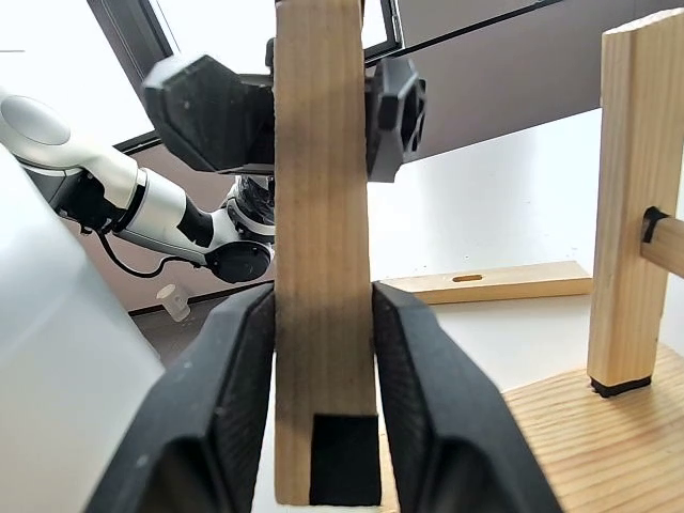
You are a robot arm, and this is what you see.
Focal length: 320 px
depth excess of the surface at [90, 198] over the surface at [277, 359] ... 0.185 m.
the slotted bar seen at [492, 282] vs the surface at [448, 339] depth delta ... 0.278 m.
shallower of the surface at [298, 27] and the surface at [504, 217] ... The surface at [298, 27].
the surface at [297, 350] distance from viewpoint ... 0.098 m.
